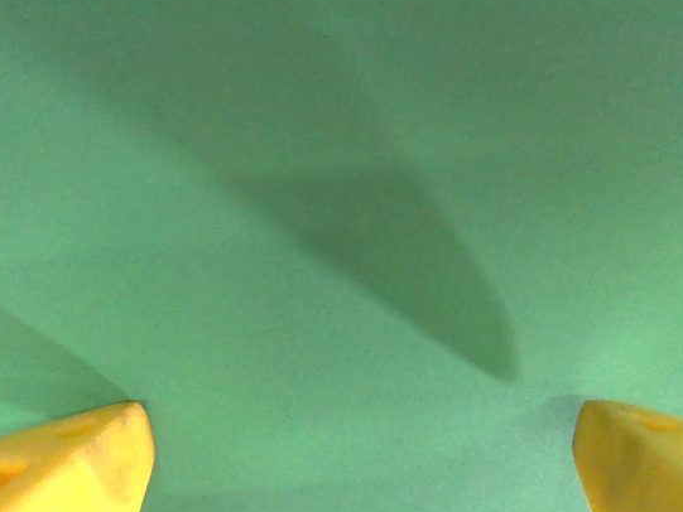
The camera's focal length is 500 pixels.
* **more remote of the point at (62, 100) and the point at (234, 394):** the point at (234, 394)
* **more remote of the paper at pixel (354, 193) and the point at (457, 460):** the point at (457, 460)
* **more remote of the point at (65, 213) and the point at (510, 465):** the point at (510, 465)
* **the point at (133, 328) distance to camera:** 8.9 cm
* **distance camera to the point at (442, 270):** 8.5 cm
